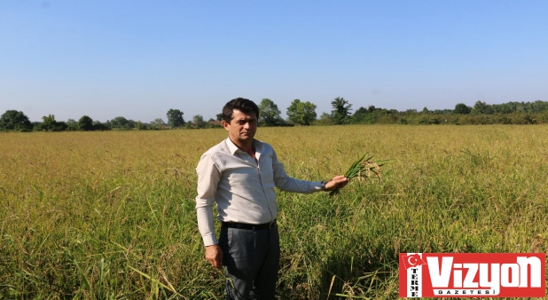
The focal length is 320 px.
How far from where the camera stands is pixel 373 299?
2188 mm

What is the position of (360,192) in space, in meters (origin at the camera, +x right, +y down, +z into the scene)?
(1.05, 0.51, 3.92)

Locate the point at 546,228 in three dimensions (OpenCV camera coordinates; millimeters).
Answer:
(2496, 719, 2985)

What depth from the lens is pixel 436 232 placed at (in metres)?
2.92

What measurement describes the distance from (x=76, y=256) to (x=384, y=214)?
9.04ft

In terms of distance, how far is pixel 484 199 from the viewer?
367cm

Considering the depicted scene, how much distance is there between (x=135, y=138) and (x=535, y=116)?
112 feet

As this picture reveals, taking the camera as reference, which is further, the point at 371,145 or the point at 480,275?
the point at 371,145

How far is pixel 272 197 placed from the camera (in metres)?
2.06

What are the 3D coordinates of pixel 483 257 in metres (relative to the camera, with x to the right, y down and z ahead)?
(1.66, 0.86, 2.58)

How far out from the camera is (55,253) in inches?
96.0

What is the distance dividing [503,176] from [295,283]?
3.62 metres

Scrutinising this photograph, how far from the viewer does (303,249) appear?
263 centimetres

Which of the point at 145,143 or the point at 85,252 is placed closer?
the point at 85,252

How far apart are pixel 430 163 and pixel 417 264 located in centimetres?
352

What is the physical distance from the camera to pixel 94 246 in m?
2.65

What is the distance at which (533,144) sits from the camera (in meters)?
8.55

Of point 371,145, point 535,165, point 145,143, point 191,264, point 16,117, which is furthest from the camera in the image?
point 16,117

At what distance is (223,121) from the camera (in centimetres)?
205

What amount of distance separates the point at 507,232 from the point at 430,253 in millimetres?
622

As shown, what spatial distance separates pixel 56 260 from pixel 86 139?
18643 mm

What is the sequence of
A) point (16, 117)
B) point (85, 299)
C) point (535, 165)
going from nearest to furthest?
point (85, 299), point (535, 165), point (16, 117)
